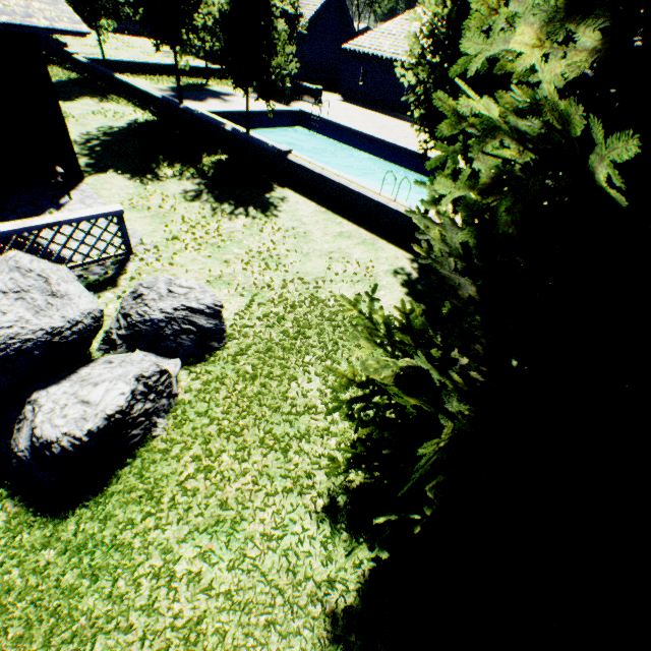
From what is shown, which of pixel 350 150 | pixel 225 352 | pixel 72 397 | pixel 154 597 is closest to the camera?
pixel 154 597

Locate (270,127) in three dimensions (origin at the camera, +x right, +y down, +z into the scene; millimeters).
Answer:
(-3664, -13077, 21516)

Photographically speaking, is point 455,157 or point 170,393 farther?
point 170,393

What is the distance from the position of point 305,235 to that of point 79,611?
8.11m

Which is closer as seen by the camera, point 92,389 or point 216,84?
point 92,389

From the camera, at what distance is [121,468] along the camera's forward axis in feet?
12.9

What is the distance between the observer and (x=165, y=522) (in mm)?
3586

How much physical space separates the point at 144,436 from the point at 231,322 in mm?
2459

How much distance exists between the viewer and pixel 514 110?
1.74 metres

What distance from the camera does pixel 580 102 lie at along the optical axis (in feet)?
7.92

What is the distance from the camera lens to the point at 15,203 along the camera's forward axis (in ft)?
26.2

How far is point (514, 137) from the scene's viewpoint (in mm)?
2125

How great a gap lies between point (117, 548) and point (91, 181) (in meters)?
10.1

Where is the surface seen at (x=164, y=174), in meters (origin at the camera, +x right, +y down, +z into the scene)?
(-5.26, -4.93, 10.62)

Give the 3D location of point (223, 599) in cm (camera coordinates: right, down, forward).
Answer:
(-100, 268, 319)

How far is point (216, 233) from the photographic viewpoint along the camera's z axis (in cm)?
839

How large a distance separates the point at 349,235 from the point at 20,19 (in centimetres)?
793

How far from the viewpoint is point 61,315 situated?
415cm

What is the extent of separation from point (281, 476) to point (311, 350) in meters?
2.27

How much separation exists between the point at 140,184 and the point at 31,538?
9.57 meters

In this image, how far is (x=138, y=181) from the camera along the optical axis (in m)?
9.91

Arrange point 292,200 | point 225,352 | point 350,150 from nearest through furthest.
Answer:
point 225,352 → point 292,200 → point 350,150

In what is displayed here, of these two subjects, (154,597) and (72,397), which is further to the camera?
(72,397)
